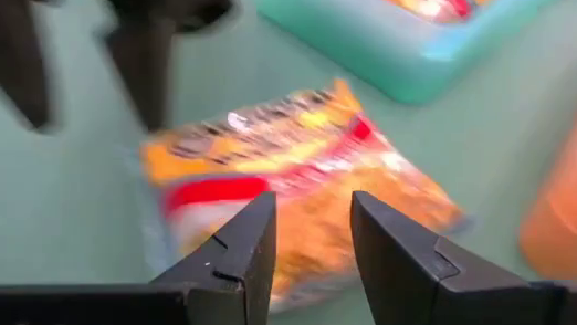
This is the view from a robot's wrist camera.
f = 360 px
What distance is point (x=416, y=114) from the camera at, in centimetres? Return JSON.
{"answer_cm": 23.6}
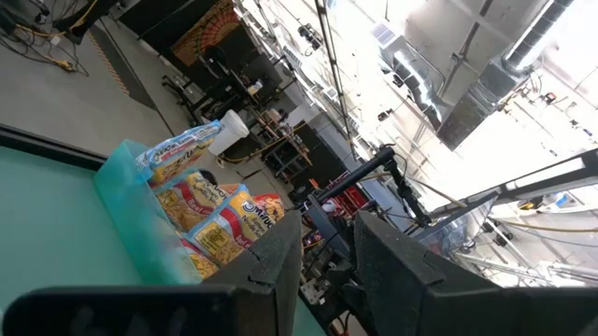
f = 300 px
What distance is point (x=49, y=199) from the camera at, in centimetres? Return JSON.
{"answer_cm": 32.3}
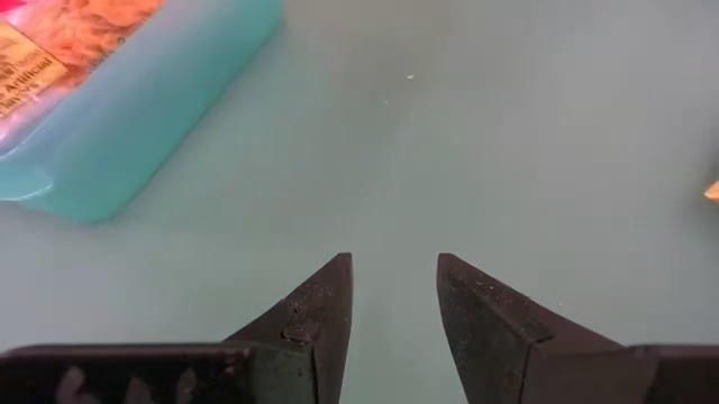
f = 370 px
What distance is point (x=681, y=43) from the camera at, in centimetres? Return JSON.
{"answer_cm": 24.8}
